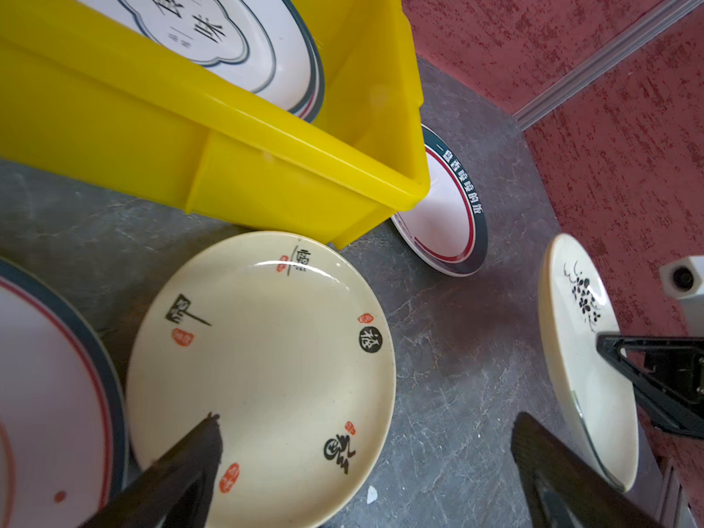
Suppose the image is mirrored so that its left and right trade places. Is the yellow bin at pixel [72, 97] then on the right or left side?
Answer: right
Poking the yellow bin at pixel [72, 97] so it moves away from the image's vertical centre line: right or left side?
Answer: right
